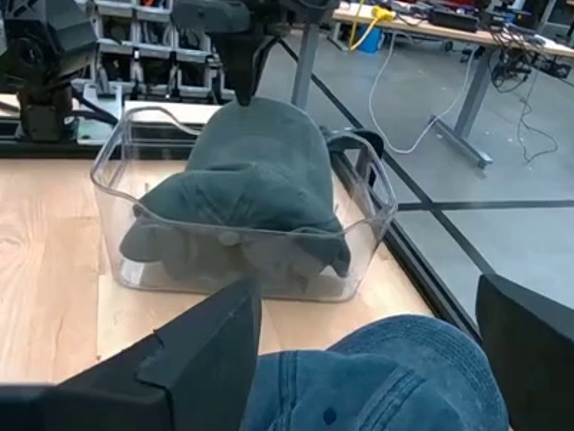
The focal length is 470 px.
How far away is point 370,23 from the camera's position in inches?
83.56

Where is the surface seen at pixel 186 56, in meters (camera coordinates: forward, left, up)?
(2.084, 0.443, 0.710)

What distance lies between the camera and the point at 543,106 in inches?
158.21

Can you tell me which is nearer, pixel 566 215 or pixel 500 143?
pixel 566 215

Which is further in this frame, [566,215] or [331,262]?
[566,215]

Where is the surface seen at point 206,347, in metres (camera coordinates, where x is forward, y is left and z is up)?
(0.072, 0.012, -0.020)

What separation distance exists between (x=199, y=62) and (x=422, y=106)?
2017 mm

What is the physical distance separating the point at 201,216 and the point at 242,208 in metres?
0.035

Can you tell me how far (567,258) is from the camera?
6.878 feet

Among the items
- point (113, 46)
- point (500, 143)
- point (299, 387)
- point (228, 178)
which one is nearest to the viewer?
point (299, 387)

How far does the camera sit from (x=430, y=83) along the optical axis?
3989 mm

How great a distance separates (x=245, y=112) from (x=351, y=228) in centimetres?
16.2

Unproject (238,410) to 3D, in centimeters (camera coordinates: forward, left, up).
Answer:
(8.9, 0.9, -3.7)

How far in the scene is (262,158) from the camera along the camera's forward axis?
417 mm

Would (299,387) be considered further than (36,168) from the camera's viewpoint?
No

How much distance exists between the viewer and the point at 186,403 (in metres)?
0.065

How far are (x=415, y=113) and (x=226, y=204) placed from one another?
3.232 meters

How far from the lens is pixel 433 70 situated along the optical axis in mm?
4309

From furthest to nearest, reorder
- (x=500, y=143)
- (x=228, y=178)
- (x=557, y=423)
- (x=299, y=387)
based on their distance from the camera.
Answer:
(x=500, y=143) > (x=228, y=178) > (x=299, y=387) > (x=557, y=423)

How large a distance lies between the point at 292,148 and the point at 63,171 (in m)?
0.290

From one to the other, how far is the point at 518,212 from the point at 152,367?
2.645 m

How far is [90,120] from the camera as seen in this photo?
62.0 centimetres

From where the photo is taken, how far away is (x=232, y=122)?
452 mm
